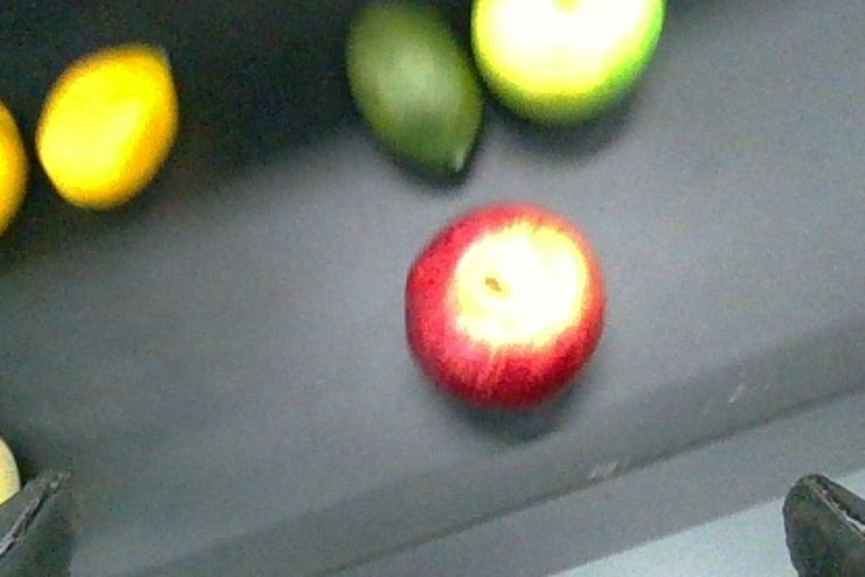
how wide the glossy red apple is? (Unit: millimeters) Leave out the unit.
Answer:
79
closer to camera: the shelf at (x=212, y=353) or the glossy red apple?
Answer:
glossy red apple
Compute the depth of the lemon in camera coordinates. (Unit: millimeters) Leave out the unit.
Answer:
394
